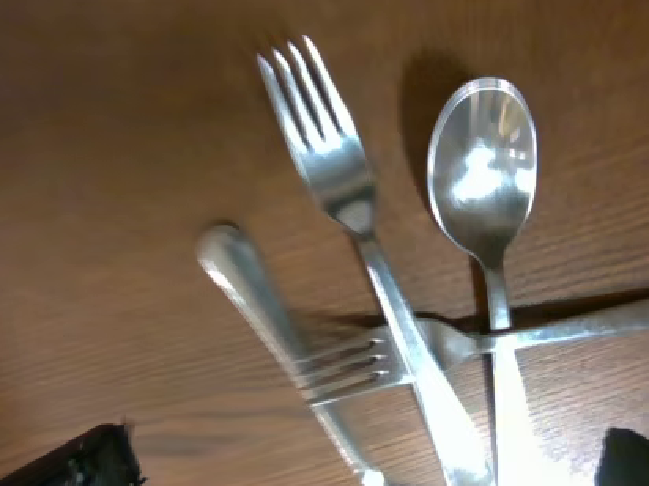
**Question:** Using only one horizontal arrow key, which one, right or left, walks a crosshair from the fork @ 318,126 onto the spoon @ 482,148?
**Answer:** Right

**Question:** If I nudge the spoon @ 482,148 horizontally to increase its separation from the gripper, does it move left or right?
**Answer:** Right

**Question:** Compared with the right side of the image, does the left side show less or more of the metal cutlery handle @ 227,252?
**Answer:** More

